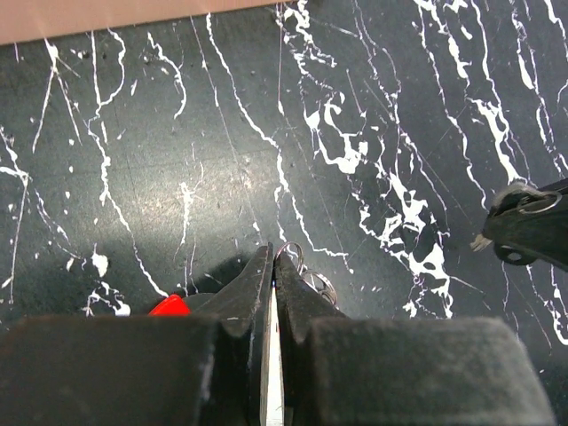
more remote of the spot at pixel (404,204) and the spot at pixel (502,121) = spot at pixel (502,121)
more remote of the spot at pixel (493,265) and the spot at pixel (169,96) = spot at pixel (493,265)
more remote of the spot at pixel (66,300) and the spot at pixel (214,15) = spot at pixel (214,15)
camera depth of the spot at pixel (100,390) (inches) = 1.2
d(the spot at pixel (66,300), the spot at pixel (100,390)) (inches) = 5.0
